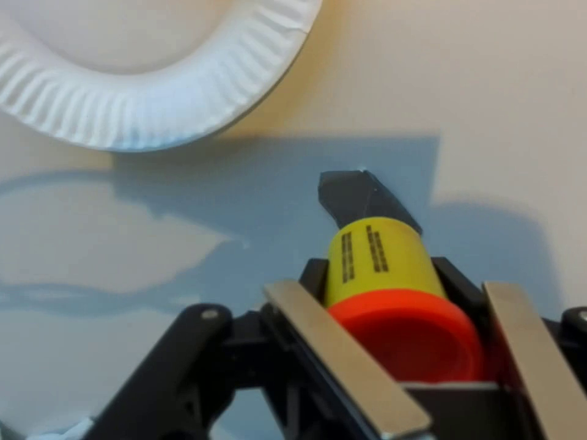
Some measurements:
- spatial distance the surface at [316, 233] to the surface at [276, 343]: 17.9 centimeters
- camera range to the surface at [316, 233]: 28.3 centimeters
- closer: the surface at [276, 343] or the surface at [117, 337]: The surface at [276, 343]
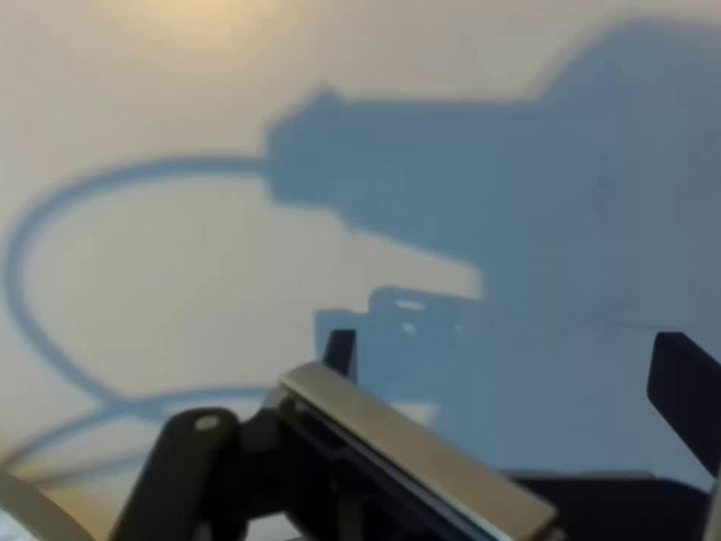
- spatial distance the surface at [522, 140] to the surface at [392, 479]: 13.6 centimeters
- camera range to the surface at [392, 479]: 8.8 centimeters
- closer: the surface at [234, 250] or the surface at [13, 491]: The surface at [234, 250]
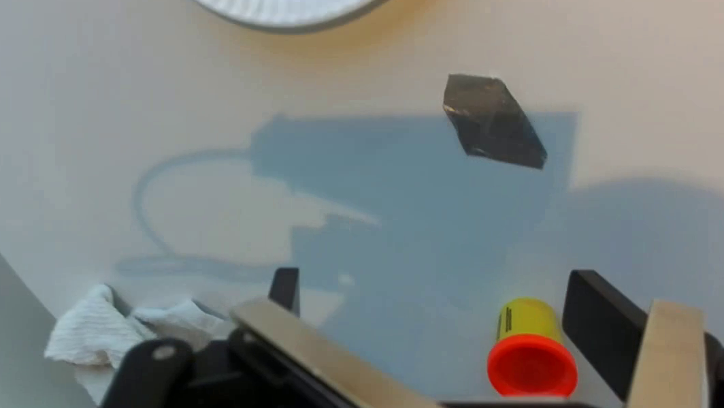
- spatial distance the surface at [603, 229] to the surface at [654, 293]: 5.4 centimeters
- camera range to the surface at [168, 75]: 33.9 centimeters
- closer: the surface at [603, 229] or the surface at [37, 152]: The surface at [603, 229]
